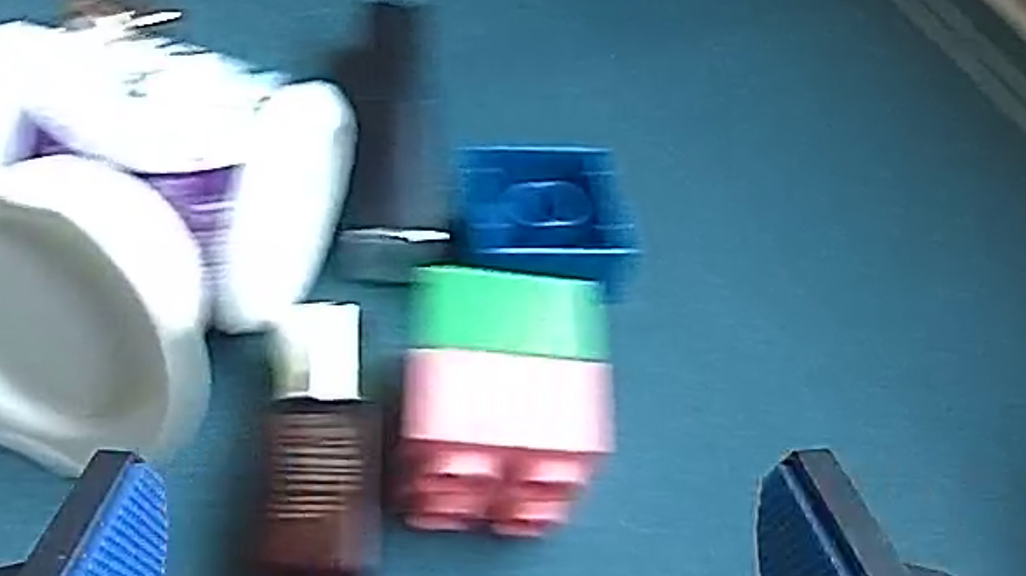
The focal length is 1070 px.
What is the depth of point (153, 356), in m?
0.176
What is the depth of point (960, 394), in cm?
23.7
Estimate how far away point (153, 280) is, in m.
0.172
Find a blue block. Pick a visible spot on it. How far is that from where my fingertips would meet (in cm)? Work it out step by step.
Where the fingertips would meet: at (453, 467), depth ≈ 13.1 cm
Blue block: at (544, 210), depth ≈ 24.3 cm
Forward = object depth - fingertip depth = 24.3 - 13.1 = 11.2 cm
Right of the fingertips ≈ 2.0 cm
Down from the fingertips ≈ -3.0 cm
Straight-line distance = sqrt(forward^2 + right^2 + down^2) = sqrt(11.2^2 + 2.0^2 + (-3.0)^2) = 11.8 cm
